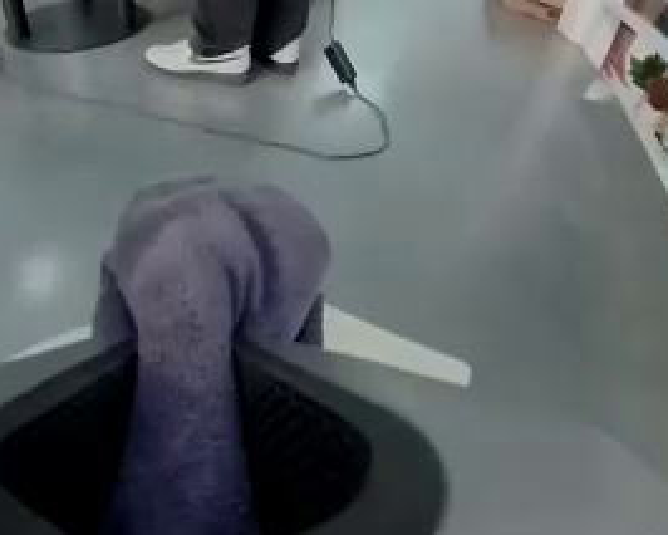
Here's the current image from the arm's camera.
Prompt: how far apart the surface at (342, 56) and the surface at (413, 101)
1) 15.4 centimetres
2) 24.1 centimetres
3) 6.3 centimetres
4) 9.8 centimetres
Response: 2

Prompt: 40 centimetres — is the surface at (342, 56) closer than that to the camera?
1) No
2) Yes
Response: 1

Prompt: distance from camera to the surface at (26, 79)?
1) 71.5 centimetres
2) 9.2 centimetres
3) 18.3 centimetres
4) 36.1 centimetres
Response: 1

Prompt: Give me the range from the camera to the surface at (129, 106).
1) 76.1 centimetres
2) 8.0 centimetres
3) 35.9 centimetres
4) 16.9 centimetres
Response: 1

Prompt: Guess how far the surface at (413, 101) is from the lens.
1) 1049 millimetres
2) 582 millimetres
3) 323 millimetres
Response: 1

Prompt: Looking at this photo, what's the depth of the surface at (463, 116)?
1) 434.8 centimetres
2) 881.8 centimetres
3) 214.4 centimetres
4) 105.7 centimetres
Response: 4

